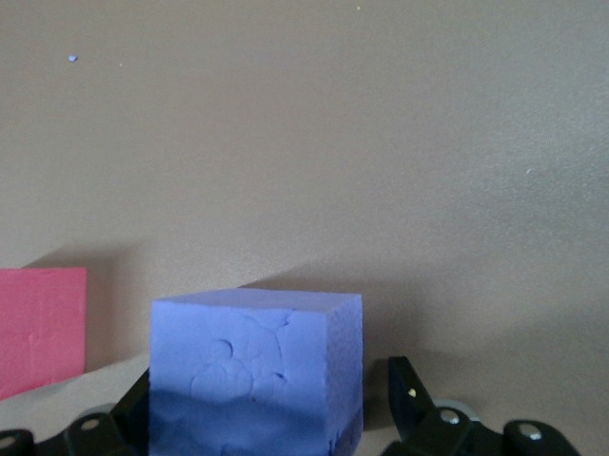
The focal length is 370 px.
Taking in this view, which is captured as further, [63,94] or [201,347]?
[63,94]

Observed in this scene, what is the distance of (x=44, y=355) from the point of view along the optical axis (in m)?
0.179

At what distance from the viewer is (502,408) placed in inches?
5.55

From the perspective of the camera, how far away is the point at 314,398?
0.338 feet

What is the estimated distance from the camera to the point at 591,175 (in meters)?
0.138

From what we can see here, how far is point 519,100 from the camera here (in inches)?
5.78

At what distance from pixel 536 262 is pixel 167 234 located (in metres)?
0.170

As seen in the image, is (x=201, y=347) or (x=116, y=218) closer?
(x=201, y=347)

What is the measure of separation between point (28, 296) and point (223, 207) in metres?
0.102

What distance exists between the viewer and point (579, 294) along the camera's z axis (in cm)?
13.6

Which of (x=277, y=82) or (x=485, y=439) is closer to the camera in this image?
(x=485, y=439)

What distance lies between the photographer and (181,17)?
0.200m

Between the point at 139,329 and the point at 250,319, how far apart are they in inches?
4.44

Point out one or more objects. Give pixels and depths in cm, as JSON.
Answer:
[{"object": "purple cube", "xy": [258, 370], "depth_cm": 10.9}]

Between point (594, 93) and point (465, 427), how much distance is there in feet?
0.431

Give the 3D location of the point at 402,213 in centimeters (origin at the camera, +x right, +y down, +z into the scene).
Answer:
(4.1, -0.7, 15.8)

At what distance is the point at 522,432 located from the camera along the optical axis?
0.095 metres

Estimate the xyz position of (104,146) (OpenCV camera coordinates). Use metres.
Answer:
(-0.117, -0.048, 0.210)
